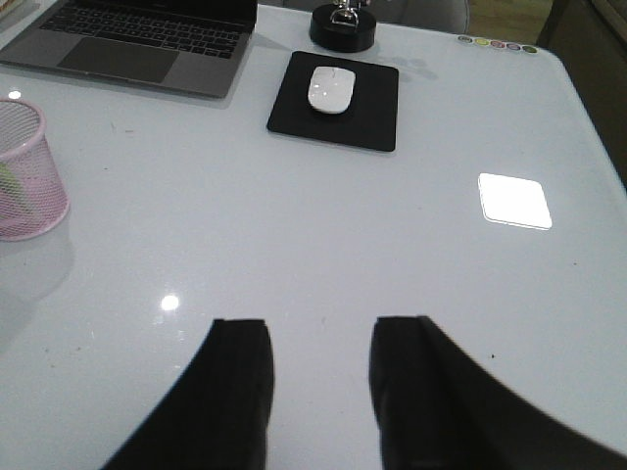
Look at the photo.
range to the point at (438, 189): 0.565 m.
distance between the point at (114, 141) and the point at (381, 337): 0.526 m.
the point at (474, 383) distance from lens: 0.083 m.
Euclidean the point at (401, 415)–the point at (438, 189): 0.504 m.
the point at (381, 337) camera distance: 0.105 m.
the point at (157, 348) / the point at (474, 383) distance: 0.356 m.
farther from lens, the point at (401, 415) or the point at (114, 141): The point at (114, 141).
